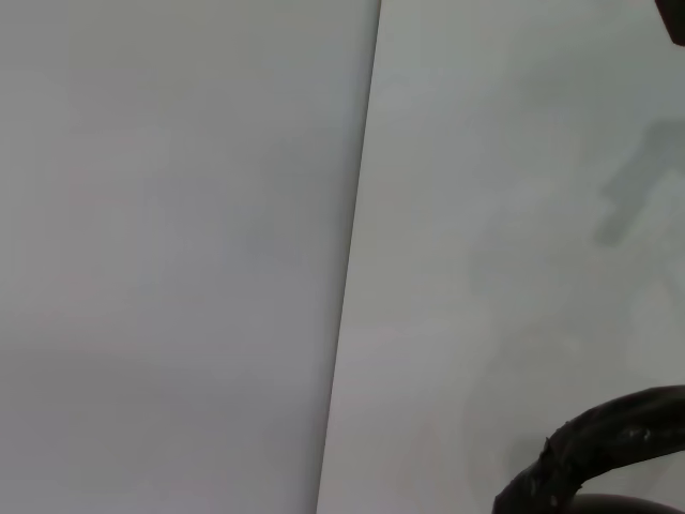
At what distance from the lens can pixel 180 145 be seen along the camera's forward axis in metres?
0.40

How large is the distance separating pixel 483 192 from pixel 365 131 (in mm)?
143

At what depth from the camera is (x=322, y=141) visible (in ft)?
1.70

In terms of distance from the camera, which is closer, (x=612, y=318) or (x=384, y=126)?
(x=612, y=318)

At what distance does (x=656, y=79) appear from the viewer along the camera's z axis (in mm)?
420

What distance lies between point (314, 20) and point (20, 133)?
0.28 meters

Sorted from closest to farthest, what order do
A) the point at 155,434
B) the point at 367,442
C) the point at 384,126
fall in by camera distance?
the point at 155,434 < the point at 367,442 < the point at 384,126

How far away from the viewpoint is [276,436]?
441 mm

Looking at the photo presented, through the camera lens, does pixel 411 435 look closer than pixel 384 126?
Yes

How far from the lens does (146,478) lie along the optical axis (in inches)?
14.09

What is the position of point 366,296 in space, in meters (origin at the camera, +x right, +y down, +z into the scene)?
(0.024, 0.028, 0.505)

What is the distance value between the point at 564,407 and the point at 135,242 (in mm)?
262

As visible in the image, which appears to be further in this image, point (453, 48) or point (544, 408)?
point (453, 48)

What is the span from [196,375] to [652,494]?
256mm

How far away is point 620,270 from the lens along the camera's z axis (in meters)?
0.39

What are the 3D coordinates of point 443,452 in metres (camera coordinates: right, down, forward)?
(0.069, 0.122, 0.416)

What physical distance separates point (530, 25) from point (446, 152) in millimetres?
114

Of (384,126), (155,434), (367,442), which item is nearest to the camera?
(155,434)

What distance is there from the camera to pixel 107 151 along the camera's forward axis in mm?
359

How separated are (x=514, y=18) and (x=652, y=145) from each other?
17.0 centimetres

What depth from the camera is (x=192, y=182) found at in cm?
40.5

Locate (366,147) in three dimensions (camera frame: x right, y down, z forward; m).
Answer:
(0.027, -0.098, 0.564)

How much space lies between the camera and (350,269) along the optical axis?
0.53 meters
